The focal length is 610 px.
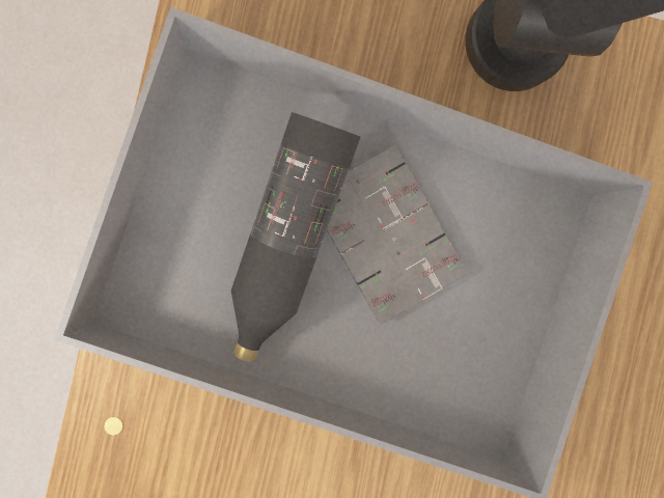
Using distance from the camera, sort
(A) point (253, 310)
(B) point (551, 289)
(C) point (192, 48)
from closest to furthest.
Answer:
(A) point (253, 310)
(C) point (192, 48)
(B) point (551, 289)

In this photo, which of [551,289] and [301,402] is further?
[551,289]

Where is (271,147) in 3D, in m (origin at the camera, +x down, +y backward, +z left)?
(-0.135, -0.820, 0.082)

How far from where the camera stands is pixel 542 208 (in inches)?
33.77

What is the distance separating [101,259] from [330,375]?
0.333 meters

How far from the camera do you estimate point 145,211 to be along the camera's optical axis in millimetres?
803

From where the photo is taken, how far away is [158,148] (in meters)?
0.804

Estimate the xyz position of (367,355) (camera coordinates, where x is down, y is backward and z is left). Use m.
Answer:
(0.144, -0.834, -0.048)

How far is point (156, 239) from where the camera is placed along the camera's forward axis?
2.639 ft

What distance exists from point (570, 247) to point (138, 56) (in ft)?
4.370

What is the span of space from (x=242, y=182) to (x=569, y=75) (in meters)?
0.473

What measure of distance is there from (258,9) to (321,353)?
0.468 metres

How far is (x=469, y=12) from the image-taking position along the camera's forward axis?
2.789 ft

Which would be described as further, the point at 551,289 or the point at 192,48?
the point at 551,289

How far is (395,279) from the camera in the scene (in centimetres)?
82.1

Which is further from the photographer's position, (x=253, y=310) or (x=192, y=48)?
(x=192, y=48)

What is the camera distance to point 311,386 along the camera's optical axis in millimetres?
826

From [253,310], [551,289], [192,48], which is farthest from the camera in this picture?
[551,289]

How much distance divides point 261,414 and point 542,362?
1.256ft

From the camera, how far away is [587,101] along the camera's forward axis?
867mm

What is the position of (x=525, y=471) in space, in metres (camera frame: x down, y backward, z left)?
(0.280, -0.787, -0.243)

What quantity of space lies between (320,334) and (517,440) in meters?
0.298

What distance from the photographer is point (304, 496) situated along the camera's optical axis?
2.717 feet
